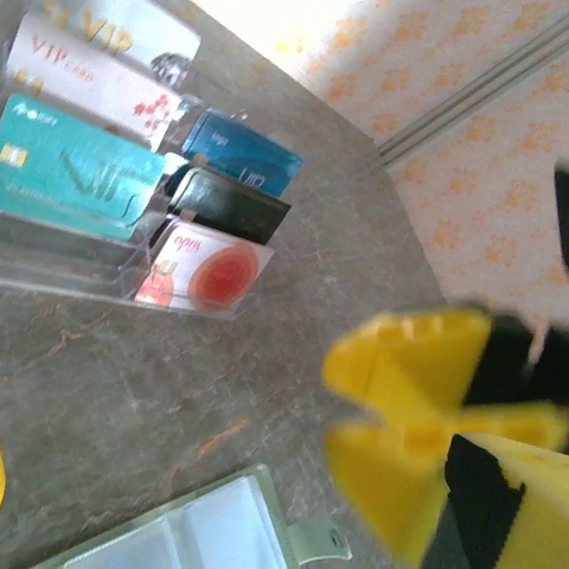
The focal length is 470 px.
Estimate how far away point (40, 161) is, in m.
0.22
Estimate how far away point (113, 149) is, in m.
0.23
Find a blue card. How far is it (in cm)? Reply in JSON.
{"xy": [236, 151], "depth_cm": 28.5}
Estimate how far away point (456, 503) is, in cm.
9.0
